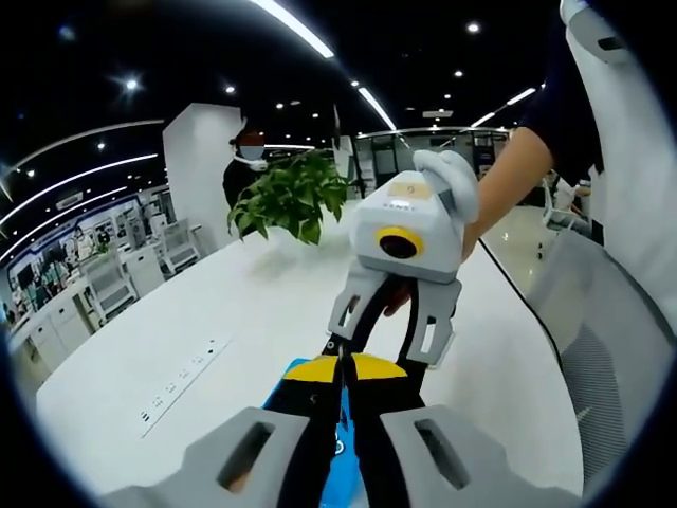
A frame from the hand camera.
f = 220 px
Q: Estimate the camera's range to pixel (404,175). (in cm) Roughly is fine. Number only.
A: 13
Q: camera distance: pixel (216,196) less than pixel (452,366)?
A: nope
Q: So how far away from us is pixel (186,415) in this picture? (in cm) Roughly is fine. Number only.
A: 20
